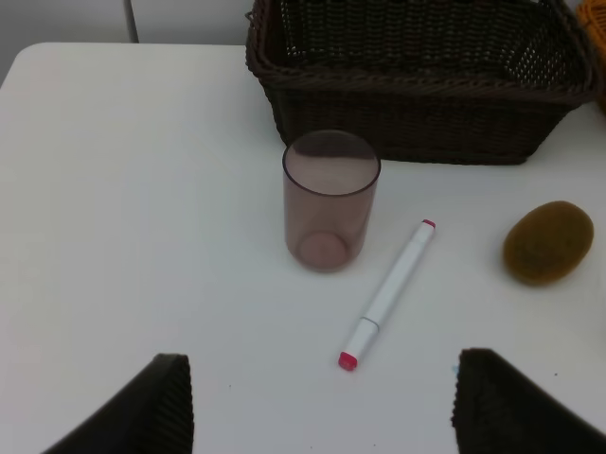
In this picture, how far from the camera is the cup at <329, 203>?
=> I'd say 40.0 cm.
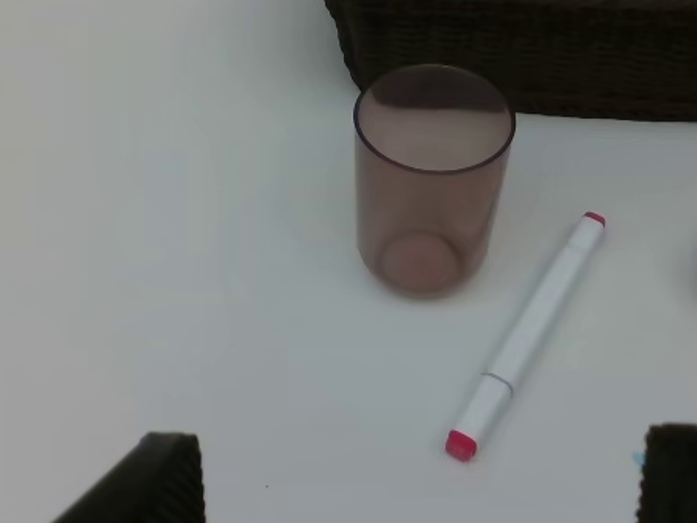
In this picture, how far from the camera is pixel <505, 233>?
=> I'd say 50.6 cm.
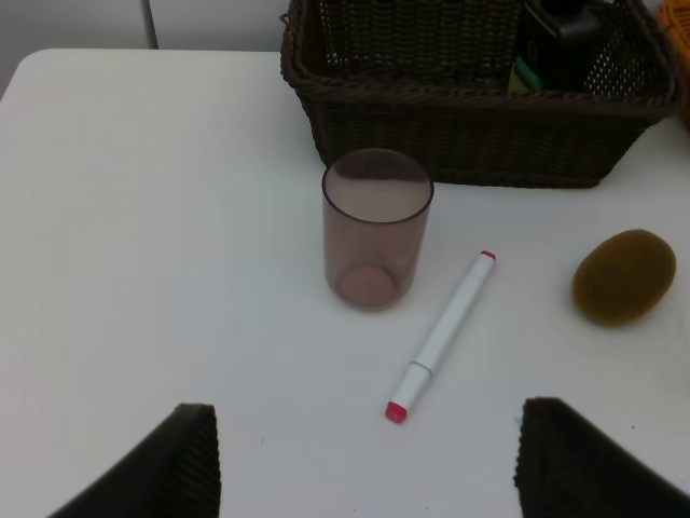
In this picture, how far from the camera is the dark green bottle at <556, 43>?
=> I'd say 55.5 cm.
